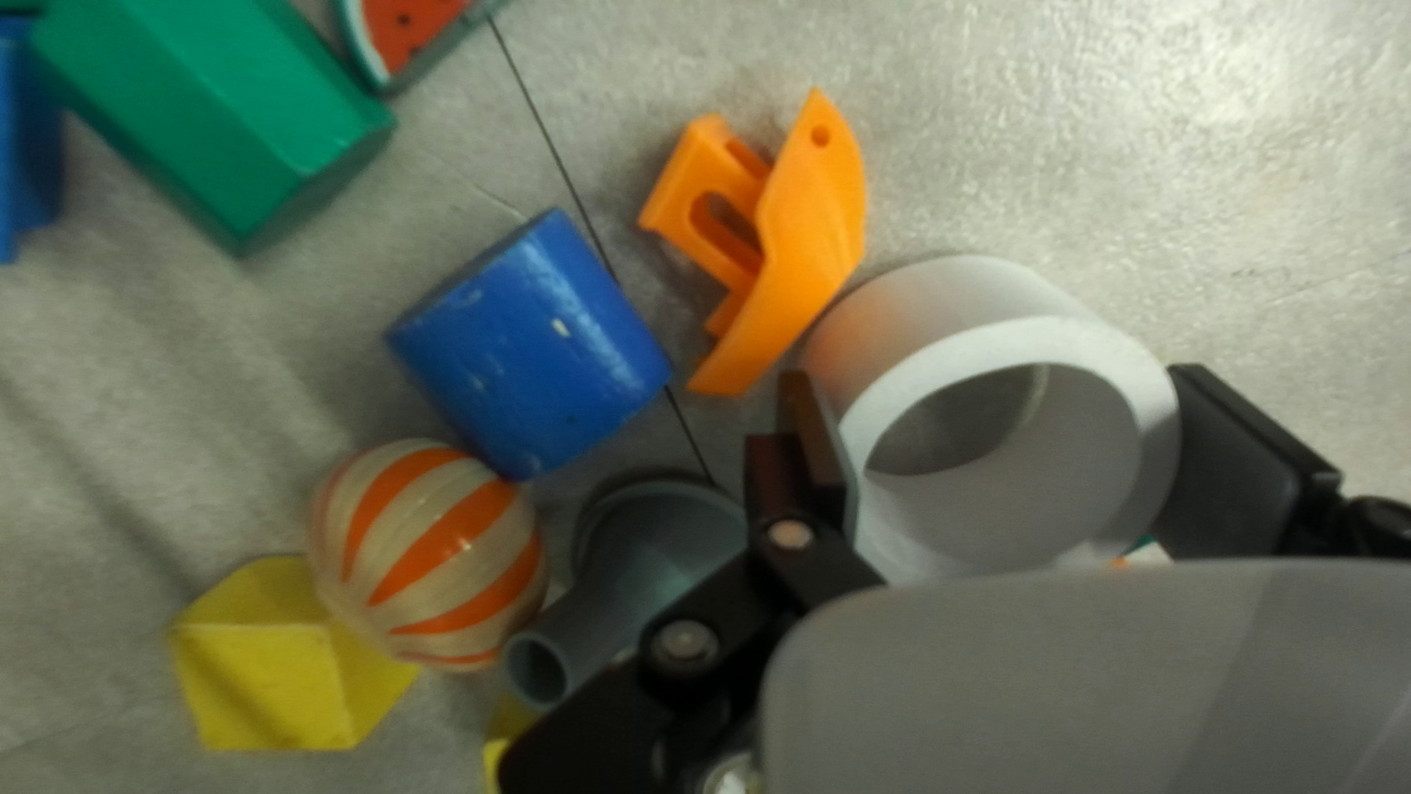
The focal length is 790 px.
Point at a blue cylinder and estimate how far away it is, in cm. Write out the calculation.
Location: (526, 348)
Edge pixels: (446, 416), (620, 290)
Size in the image = √((620 - 446)² + (416 - 290)²) = 215 px
Actual size ≈ 4.2 cm
Distance from the camera = focal length · actual size / size in the image = 790 · 4.2 / 215 = 15.4 cm
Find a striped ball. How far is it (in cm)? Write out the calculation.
Location: (428, 563)
Edge pixels: (326, 481), (525, 621)
Size in the image = √((525 - 326)² + (621 - 481)²) = 243 px
Actual size ≈ 4.9 cm
Distance from the camera = focal length · actual size / size in the image = 790 · 4.9 / 243 = 15.9 cm
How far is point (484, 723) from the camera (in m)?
0.231
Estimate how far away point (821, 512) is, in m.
0.117
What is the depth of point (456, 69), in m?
0.153
